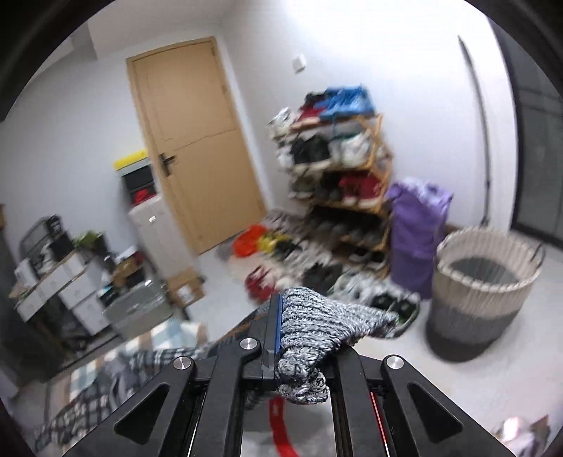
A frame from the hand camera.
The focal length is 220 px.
* **depth at the point at (373, 272) (cm):** 112.8
* **depth at the point at (279, 284) (cm):** 118.0
* **depth at the point at (330, 114) (cm):** 82.7
* **depth at the point at (390, 126) (cm):** 90.7
* **depth at the point at (201, 158) (cm):** 182.5
